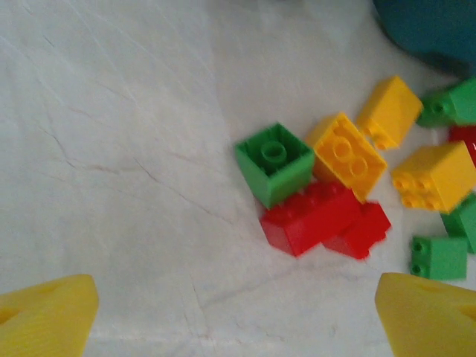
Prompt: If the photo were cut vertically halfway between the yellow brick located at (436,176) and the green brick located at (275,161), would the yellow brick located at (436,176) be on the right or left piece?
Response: Right

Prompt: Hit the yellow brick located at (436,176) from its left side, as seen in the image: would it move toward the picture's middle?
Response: No

